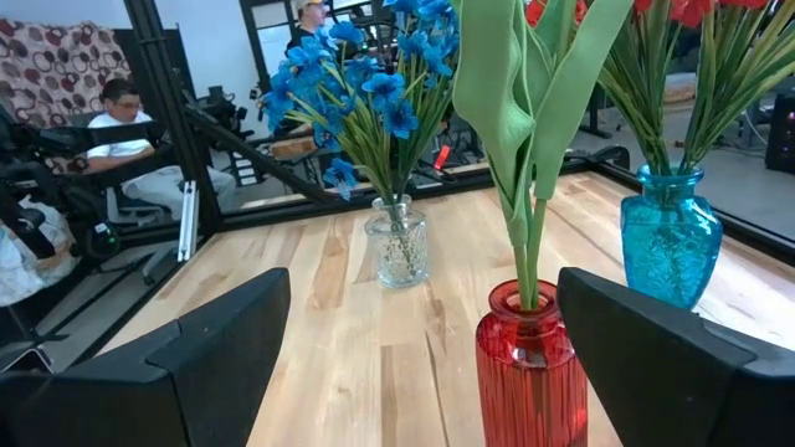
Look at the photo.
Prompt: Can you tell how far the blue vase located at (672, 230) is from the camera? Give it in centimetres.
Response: 31.8cm

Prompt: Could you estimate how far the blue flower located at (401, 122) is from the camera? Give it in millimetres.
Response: 346mm

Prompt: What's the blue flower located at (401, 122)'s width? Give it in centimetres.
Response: 2.8cm

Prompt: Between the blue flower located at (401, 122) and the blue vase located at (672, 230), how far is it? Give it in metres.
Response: 0.235m

